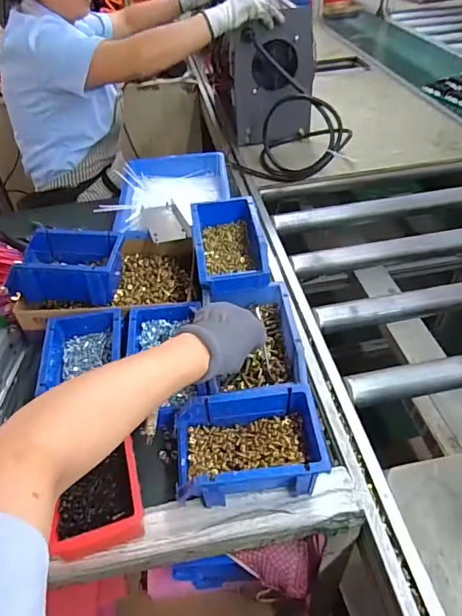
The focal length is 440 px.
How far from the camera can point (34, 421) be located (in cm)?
29.9

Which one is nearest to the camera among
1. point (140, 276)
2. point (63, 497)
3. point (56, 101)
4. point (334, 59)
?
point (63, 497)

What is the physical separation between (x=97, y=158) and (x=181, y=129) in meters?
0.563

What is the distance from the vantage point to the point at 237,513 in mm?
476

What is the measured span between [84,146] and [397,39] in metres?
1.566

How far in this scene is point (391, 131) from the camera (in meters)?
1.225

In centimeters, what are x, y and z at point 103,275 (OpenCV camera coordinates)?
(-18.0, -4.6, 61.7)

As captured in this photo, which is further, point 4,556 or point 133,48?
point 133,48

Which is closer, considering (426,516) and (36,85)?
(426,516)

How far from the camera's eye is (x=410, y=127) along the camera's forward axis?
1.221 meters

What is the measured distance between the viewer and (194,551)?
46.3cm

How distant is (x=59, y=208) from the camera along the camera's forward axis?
124.7 cm

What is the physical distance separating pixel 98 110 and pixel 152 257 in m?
0.606

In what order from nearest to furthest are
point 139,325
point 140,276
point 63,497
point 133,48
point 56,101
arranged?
point 63,497
point 139,325
point 140,276
point 133,48
point 56,101

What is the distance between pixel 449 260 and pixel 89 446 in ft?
3.945

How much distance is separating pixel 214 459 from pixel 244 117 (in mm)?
928

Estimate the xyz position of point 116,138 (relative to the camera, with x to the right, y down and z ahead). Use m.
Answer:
(-0.342, -0.504, 1.300)

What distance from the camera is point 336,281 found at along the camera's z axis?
1.189 meters

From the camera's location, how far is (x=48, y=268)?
0.617m

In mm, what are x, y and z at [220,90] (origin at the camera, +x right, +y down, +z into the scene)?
(-34, -690, 1385)

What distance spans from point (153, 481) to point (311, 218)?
0.670m

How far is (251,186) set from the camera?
1.050m

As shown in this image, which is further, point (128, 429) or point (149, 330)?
point (149, 330)
